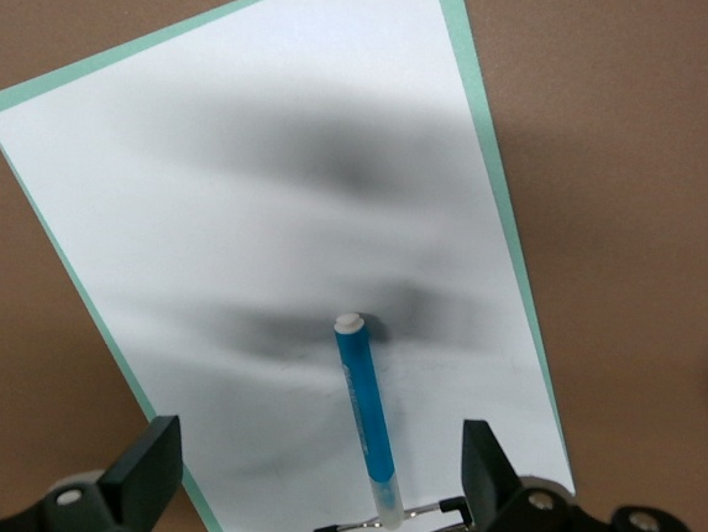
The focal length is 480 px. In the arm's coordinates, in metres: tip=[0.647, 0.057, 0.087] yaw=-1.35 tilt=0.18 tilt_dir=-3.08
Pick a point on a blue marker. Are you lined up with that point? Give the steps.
Blue marker: at (350, 328)
Going straight down, the gripper lands at: (338, 333)
Offset right in the picture ≈ 0.006 m
Offset up in the picture ≈ 0.003 m
Picture right, in the arm's axes = (cos(yaw), sin(yaw)) = (cos(-1.35), sin(-1.35)) = (0.219, -0.976)
Picture up, in the arm's axes = (-sin(yaw), cos(yaw)) = (0.976, 0.219)
Move = offset right * picture right + offset up * picture up = 0.006 * (0.219, -0.976) + 0.003 * (0.976, 0.219) = (0.004, -0.005) m
Goal = tip + move = (0.647, 0.057) + (0.004, -0.005) = (0.651, 0.052) m
Distance to move = sqrt(0.004^2 + (-0.005)^2) = 0.006 m
Lined up (within 0.02 m)? 0.006 < 0.02, so yes
